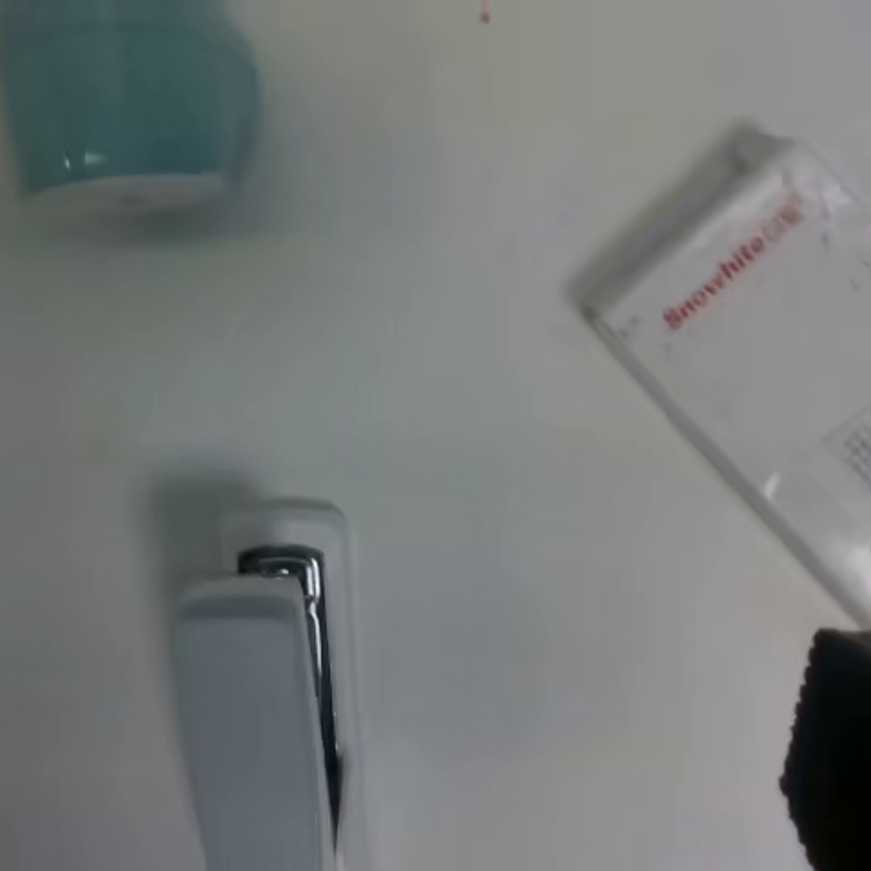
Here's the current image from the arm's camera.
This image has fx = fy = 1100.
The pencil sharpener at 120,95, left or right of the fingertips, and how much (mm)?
Maybe 48 millimetres to the left.
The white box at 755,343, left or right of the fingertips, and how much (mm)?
Maybe 129 millimetres to the right.
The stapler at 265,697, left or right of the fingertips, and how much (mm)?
Maybe 13 millimetres to the left.
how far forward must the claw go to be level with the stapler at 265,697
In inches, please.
Roughly 6.4 inches ahead of the tips.
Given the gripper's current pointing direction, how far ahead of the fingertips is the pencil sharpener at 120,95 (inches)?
About 7.9 inches, forward only.
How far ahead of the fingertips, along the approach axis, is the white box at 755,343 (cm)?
20.4 centimetres from the fingertips.
